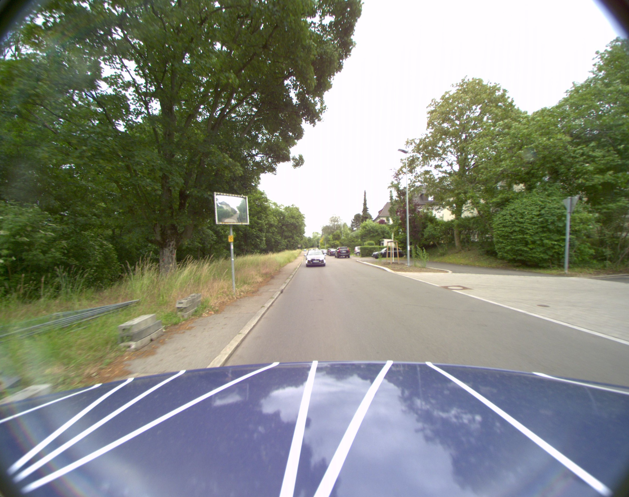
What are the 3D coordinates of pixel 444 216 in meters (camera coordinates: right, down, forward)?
(19.02, -5.07, 32.50)

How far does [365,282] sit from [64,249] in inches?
500

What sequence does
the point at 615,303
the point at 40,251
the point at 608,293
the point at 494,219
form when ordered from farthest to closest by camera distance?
the point at 494,219 > the point at 40,251 > the point at 608,293 > the point at 615,303

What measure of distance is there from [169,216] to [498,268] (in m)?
16.7

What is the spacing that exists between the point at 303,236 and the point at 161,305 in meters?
44.3

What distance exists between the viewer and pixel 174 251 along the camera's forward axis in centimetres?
1003

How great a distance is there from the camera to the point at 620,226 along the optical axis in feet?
34.2

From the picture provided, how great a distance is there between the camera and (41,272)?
9206 mm

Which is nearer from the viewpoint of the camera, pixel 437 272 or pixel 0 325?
pixel 0 325

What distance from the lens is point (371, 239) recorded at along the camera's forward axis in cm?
4024

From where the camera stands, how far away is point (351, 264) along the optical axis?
68.6 ft

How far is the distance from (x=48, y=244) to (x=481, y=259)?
2276cm

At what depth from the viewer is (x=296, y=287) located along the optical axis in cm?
974

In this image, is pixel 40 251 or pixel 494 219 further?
pixel 494 219

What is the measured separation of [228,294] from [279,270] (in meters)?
9.82

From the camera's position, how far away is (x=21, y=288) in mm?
8090

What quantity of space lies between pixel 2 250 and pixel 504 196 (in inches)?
812

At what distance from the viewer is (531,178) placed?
36.3 ft

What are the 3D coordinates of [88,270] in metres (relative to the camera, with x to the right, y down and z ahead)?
(-11.56, 1.02, 11.22)

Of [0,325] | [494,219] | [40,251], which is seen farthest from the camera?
[494,219]

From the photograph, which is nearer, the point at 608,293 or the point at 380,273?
the point at 608,293

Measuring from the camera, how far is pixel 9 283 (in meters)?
7.93

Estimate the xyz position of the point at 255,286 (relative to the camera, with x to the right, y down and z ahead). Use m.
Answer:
(-2.58, 1.53, 9.48)
